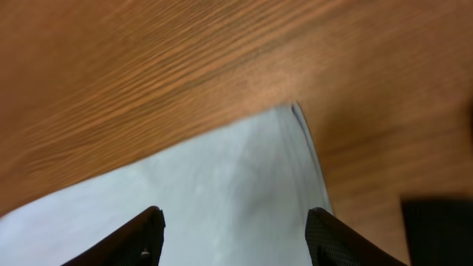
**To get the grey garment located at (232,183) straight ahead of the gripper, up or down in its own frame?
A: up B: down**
B: down

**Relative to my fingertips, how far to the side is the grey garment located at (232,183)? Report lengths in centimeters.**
0.2 cm to the left

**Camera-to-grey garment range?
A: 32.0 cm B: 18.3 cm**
B: 18.3 cm

